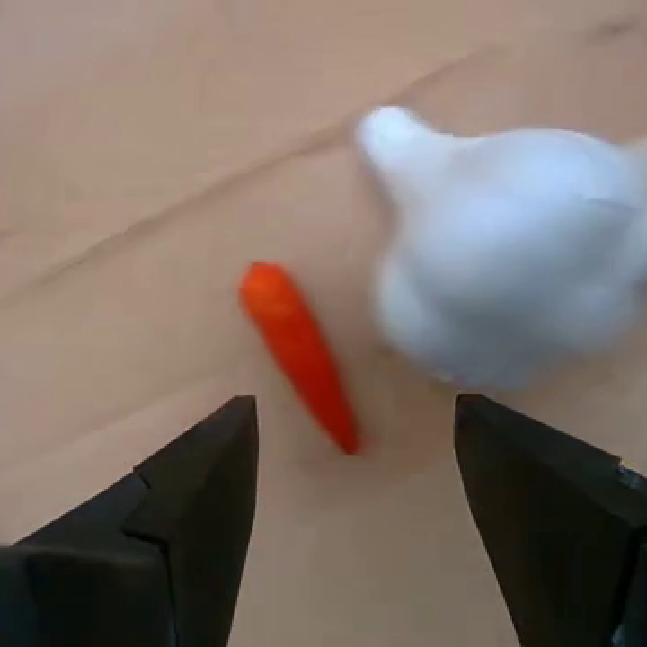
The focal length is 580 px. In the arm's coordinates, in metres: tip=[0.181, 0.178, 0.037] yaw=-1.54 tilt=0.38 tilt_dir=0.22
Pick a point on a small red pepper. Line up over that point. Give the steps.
Small red pepper: pixel (299, 353)
Where the gripper would land: (351, 406)
Offset right in the picture ~ -0.013 m
Offset up in the picture ~ 0.014 m
Picture right, in the arm's axes = (cos(yaw), sin(yaw)) = (cos(-1.54), sin(-1.54)) = (0.031, -1.000)
Picture up, in the arm's axes = (-sin(yaw), cos(yaw)) = (1.000, 0.031)
Move = offset right * picture right + offset up * picture up = -0.013 * (0.031, -1.000) + 0.014 * (1.000, 0.031) = (0.014, 0.013) m
Target = tip + move = (0.181, 0.178) + (0.014, 0.013) = (0.195, 0.191) m
Length of the move = sqrt(0.014**2 + 0.013**2) = 0.019 m
Lined up already (within 0.02 m)? 0.019 < 0.02, so yes
